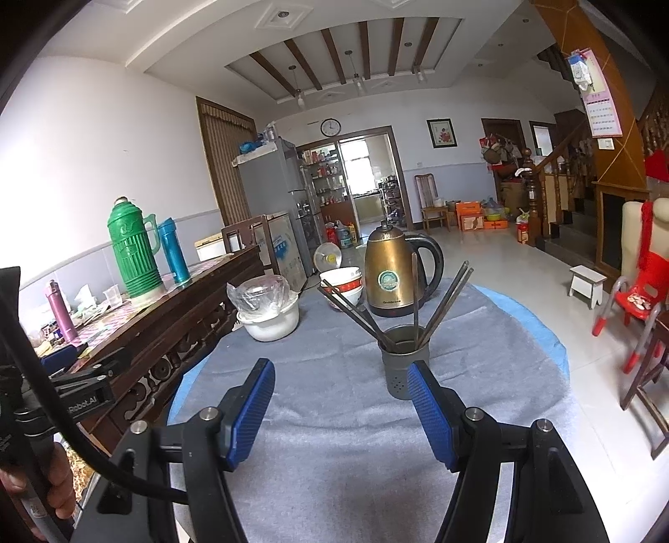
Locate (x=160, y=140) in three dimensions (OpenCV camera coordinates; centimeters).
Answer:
(-154.5, -134.2, 152.5)

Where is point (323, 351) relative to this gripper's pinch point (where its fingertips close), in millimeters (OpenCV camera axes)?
(-36, 93, 450)

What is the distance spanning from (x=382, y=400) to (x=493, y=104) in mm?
5586

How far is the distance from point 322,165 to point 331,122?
2.849ft

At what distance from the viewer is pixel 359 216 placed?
4.959m

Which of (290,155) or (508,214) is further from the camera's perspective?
(508,214)

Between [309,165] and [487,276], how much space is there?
3733mm

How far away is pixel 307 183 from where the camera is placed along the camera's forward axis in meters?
3.780

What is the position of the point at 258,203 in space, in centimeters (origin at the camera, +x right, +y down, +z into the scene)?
(-98.9, -113.4, 293.3)

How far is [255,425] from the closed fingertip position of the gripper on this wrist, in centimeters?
5.6

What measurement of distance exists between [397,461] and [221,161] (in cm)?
319.5

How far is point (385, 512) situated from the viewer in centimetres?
21.6

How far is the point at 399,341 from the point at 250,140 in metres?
3.983

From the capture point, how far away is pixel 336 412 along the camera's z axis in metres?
0.398

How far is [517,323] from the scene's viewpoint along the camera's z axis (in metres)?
0.441

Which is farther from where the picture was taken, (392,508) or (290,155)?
(290,155)

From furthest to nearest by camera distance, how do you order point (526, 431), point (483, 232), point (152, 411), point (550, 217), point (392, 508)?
point (483, 232) → point (550, 217) → point (152, 411) → point (392, 508) → point (526, 431)

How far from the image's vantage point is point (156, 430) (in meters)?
0.066

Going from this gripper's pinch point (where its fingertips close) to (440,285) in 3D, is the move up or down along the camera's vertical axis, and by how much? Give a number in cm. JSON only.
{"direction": "up", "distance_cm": 6.4}

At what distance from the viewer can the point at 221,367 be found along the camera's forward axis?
0.595 metres

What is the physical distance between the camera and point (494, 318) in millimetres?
509

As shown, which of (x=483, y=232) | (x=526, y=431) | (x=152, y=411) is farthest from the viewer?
(x=483, y=232)

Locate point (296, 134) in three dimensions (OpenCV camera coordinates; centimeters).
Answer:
(-78.9, -299.5, 407.3)

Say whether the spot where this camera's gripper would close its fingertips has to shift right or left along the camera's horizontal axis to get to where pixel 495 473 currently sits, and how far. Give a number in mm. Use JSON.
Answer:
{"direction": "right", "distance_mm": 43}

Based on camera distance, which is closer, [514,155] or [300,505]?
[300,505]

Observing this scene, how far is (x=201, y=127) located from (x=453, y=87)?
4.326 m

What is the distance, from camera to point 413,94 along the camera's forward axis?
3479 millimetres
